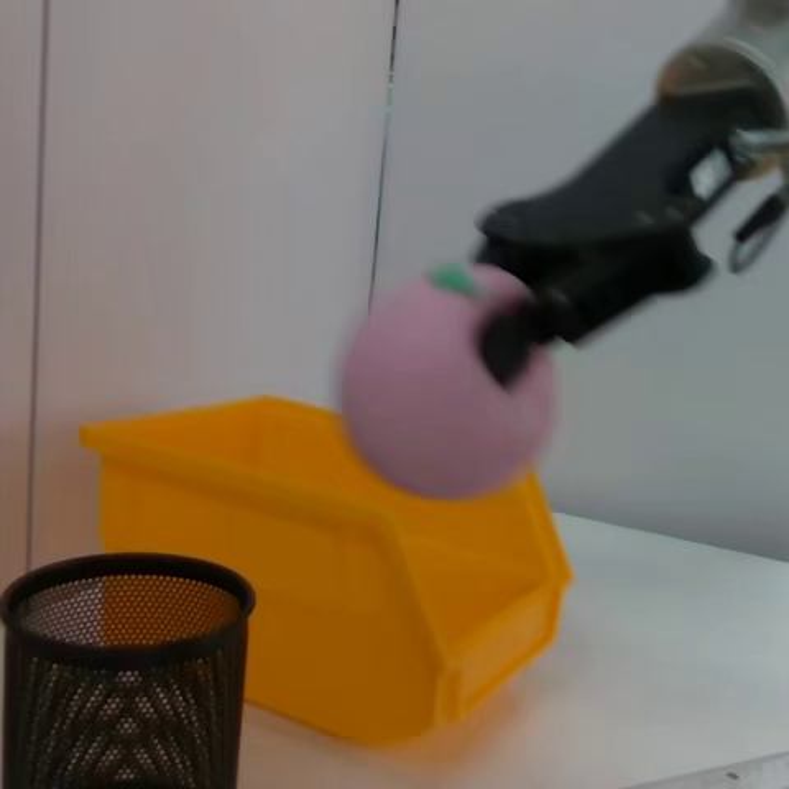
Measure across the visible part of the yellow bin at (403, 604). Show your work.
Real size ≈ 23.9 cm
Edges: (101, 501), (550, 642)
Size in pixels = √((550 - 101)² + (642 - 501)²) = 471 px
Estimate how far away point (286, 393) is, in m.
0.789
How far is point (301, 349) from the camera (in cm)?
80.1
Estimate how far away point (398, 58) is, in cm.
87.1
